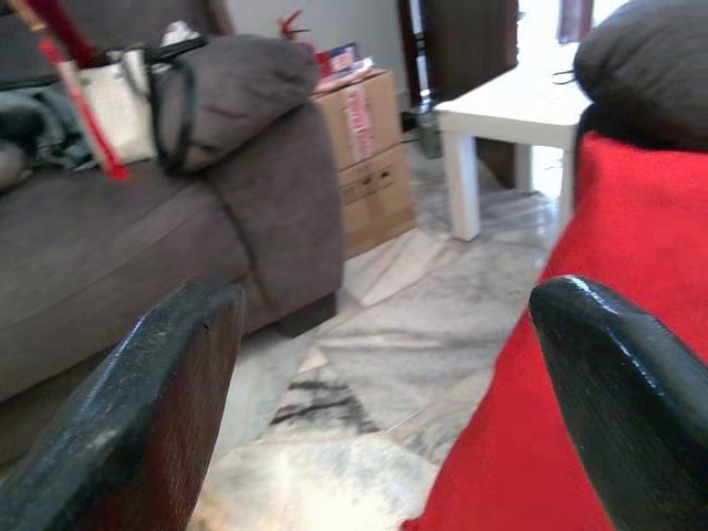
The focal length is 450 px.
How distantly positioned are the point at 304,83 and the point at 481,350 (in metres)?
0.570

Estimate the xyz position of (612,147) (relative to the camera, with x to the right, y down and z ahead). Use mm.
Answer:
(249, -111, 429)

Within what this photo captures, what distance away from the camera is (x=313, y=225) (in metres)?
0.851

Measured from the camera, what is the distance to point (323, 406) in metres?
0.822

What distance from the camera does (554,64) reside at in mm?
1008

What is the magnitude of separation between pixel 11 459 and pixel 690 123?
1062 millimetres

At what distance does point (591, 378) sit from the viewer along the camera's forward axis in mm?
76

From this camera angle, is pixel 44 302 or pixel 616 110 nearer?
pixel 616 110

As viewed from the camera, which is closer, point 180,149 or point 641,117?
point 641,117

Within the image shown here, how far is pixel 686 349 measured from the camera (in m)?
0.066

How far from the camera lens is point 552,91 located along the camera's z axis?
0.874 meters

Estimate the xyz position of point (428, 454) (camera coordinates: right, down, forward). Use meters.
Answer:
(0.116, 0.305, 0.705)

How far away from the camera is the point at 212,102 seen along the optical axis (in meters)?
0.669

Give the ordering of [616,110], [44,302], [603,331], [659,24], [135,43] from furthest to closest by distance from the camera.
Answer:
[135,43], [44,302], [616,110], [659,24], [603,331]

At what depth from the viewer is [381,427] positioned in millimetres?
762

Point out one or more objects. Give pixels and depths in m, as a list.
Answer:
- pillow (653,83): 0.391 m

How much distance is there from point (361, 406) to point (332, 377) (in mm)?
93

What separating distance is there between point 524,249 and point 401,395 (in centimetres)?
47.3
